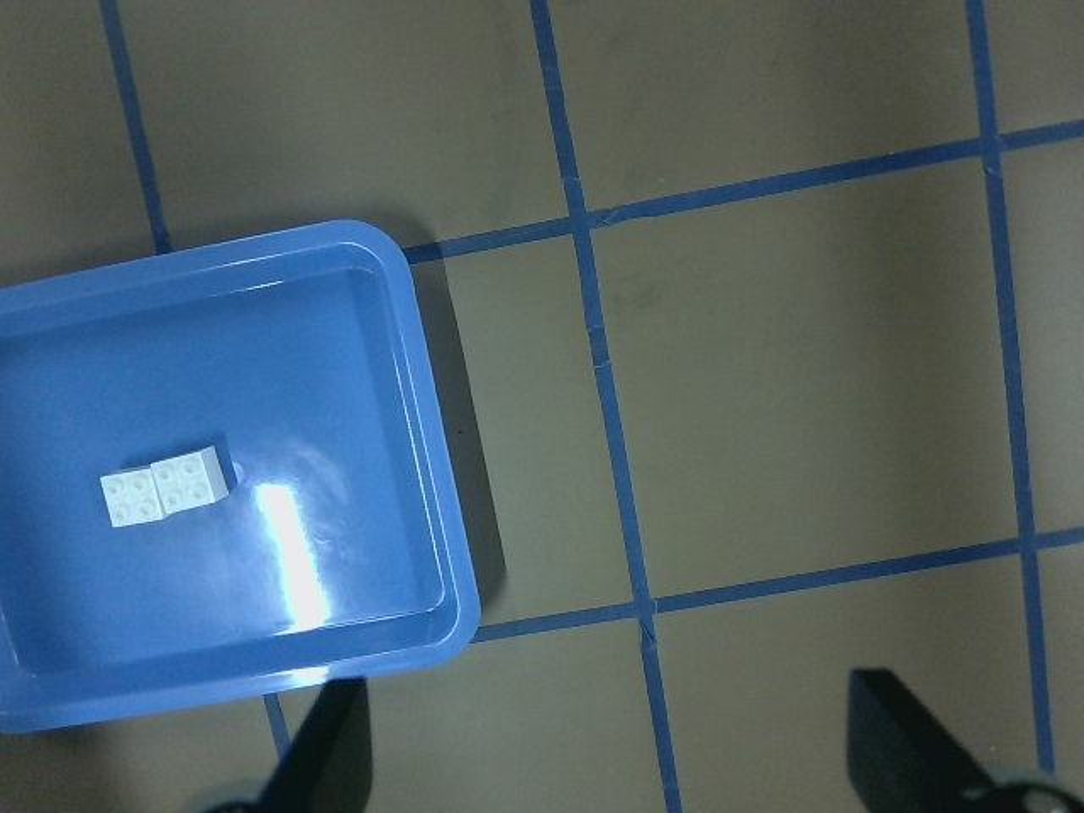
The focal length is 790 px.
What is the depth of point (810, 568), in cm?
48.6
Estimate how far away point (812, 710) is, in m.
0.499
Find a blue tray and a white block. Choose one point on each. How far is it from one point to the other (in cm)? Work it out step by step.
Blue tray: pixel (273, 348), depth ≈ 47.4 cm
White block: pixel (190, 481), depth ≈ 46.8 cm
Difference in the image plane ≈ 9.3 cm
Depth difference = 47.4 - 46.8 = 0.6 cm
Straight-line distance = sqrt(difference in the image plane^2 + depth difference^2) = sqrt(9.3^2 + 0.6^2) = 9.3 cm
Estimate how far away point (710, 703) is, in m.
0.501
